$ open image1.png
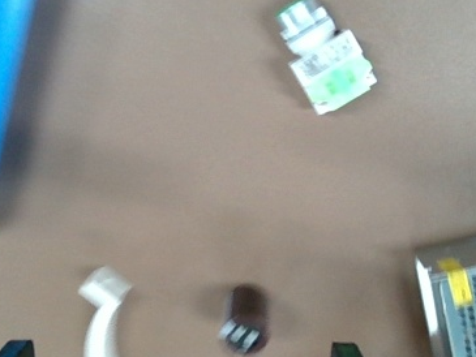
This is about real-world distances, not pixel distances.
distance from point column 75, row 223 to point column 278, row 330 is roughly 0.161 m
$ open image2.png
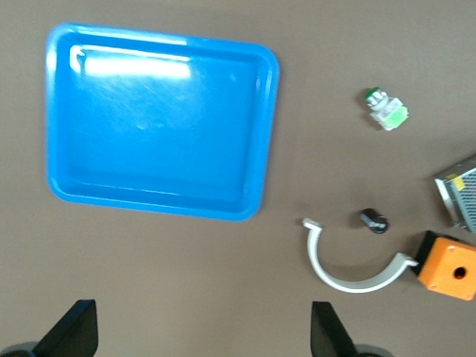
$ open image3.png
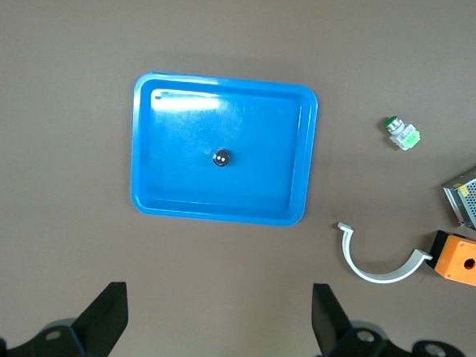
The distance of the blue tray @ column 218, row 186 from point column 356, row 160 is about 0.273 m.
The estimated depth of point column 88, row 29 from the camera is 0.575 m.
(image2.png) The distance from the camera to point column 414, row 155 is 0.583 m.
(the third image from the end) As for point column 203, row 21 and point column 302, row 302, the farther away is point column 302, row 302.
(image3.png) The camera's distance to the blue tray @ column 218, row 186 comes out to 0.621 m.
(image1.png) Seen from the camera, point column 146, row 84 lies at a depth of 0.315 m.
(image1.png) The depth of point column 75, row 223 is 0.345 m.
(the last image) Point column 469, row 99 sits 0.588 m from the camera.
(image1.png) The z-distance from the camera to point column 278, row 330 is 0.359 m.
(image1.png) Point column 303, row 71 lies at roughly 0.280 m from the camera.
